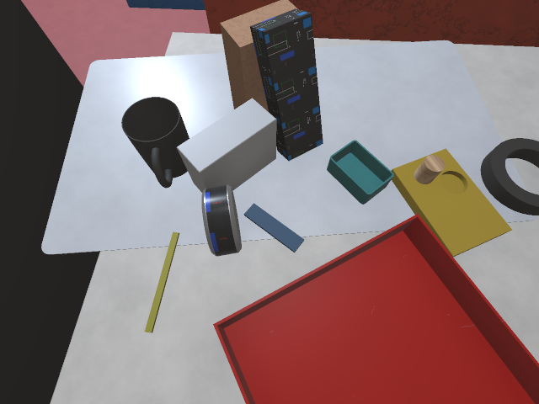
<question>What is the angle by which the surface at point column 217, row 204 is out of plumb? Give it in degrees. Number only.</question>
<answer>87</answer>
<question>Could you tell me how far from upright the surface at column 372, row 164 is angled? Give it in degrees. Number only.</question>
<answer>1</answer>
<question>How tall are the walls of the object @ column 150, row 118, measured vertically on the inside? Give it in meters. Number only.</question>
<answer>0.088</answer>
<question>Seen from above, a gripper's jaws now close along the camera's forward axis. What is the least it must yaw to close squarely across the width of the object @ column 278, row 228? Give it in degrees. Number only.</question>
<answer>38</answer>
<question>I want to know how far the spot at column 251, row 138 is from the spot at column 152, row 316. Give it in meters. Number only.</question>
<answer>0.246</answer>
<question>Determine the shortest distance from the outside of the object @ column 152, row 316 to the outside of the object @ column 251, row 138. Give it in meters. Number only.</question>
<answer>0.060</answer>
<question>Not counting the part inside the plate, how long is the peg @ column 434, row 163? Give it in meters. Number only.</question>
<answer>0.034</answer>
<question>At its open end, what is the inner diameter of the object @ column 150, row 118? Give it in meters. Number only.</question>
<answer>0.071</answer>
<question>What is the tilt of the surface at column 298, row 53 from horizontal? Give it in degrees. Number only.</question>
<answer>69</answer>
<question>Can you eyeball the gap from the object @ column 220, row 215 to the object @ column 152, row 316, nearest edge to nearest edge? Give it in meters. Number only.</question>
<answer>0.047</answer>
